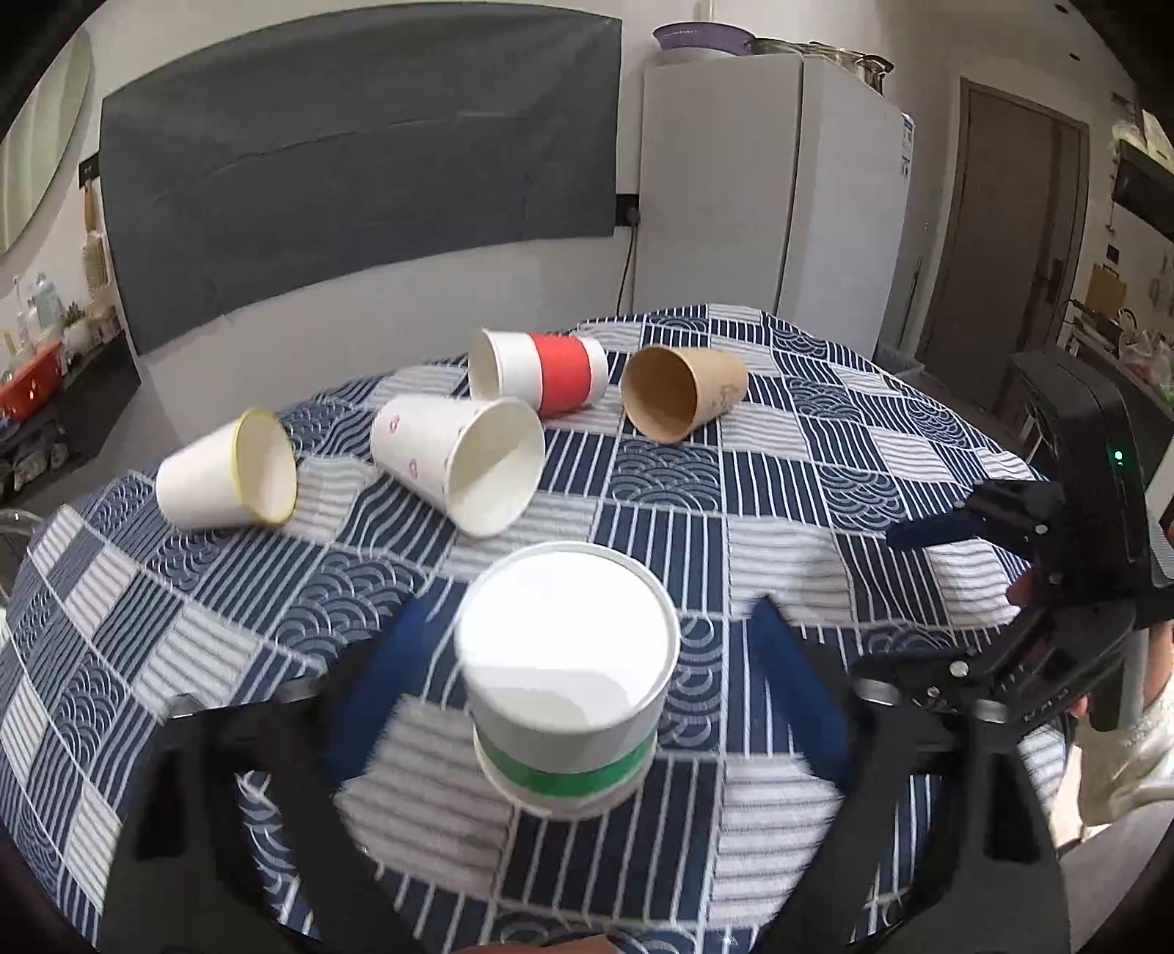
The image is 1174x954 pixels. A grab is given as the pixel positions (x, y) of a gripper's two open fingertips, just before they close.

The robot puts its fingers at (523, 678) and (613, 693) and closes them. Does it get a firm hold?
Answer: No

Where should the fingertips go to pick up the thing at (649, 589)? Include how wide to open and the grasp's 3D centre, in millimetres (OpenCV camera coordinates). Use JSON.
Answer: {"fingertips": [[441, 677], [698, 691]], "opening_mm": 74, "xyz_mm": [-5, 60, 117]}

